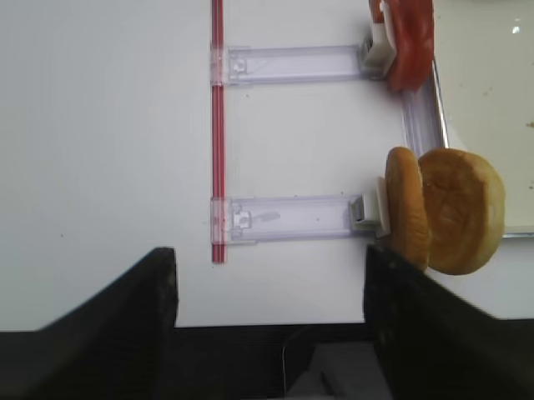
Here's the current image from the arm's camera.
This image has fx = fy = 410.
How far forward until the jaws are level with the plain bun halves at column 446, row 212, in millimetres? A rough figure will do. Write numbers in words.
One hundred fifty-one millimetres.
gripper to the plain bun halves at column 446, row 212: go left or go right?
Right.
